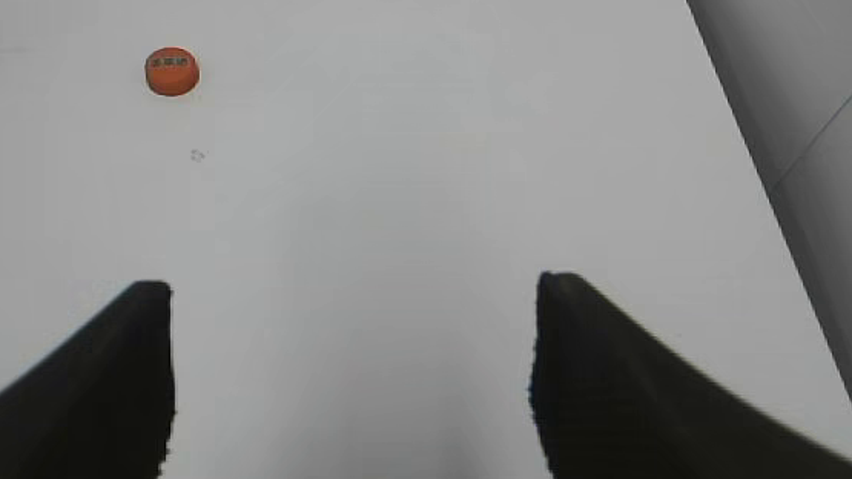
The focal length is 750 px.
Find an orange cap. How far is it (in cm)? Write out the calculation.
Location: (172, 68)
Opposite edges: (146, 72), (198, 72)
Size in pixels = 198 − 146 = 52 px
Physical size ≈ 2.8 cm
Depth = focal length × physical size / size in pixels = 750 × 2.8 / 52 = 40.4 cm
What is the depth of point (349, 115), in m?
0.420
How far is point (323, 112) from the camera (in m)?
0.419
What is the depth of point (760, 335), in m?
0.359
